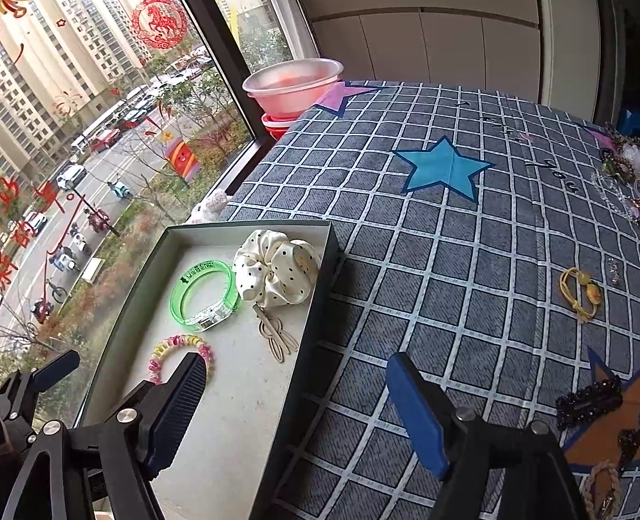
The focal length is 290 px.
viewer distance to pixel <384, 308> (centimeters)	23
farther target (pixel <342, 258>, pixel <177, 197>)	pixel <177, 197>
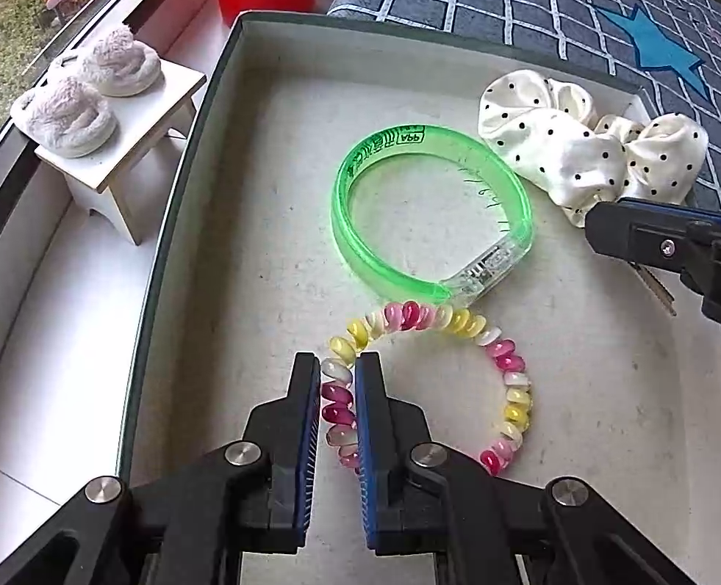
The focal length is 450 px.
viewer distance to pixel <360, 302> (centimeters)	16
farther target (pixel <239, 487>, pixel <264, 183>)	pixel <264, 183>
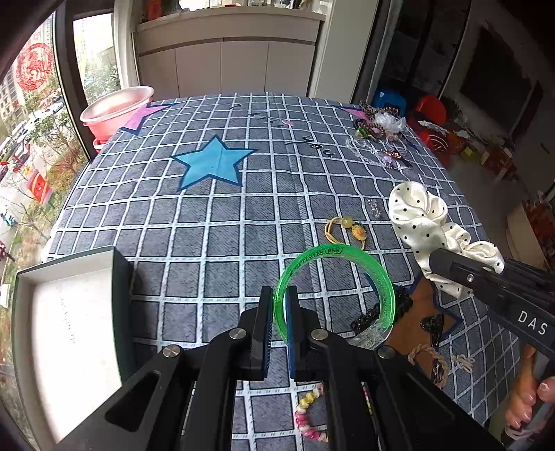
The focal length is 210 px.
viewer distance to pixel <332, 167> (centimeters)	31
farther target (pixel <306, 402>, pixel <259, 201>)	pixel <259, 201>
